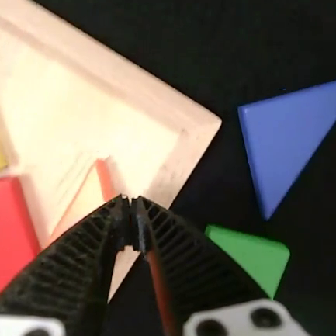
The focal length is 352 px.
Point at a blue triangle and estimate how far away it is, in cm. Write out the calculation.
Position in the image: (293, 133)
Edge pixels: (249, 104), (316, 150)
Span in the image = sqrt((316 - 249)**2 + (150 - 104)**2) = 81 px
True span ~ 3.4 cm
Depth = focal length * true span / span in the image = 352 * 3.4 / 81 = 14.8 cm
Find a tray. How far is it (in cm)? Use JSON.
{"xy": [169, 110], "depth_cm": 13.6}
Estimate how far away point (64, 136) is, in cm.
13.9
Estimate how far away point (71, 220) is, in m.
0.142
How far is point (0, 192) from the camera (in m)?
0.136
